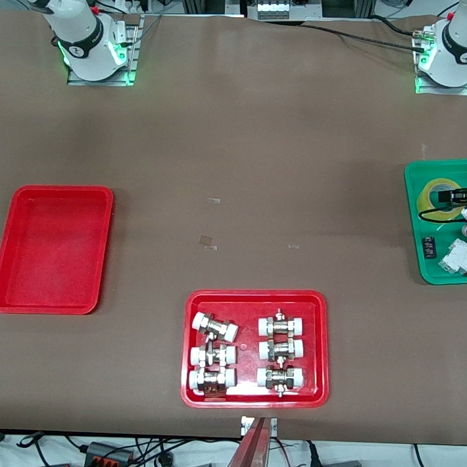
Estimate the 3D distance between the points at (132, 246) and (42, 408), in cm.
42.1
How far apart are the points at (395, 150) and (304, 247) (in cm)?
38.5
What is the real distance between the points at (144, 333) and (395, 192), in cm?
74.1
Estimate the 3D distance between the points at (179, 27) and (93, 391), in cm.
107.2
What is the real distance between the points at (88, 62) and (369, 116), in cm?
80.9
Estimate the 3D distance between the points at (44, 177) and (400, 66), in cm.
107.2
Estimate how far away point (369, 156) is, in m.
1.19
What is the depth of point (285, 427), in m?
0.96
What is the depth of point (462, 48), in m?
1.13
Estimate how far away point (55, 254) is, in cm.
109.7
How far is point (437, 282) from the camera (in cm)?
105.8
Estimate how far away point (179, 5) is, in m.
2.22
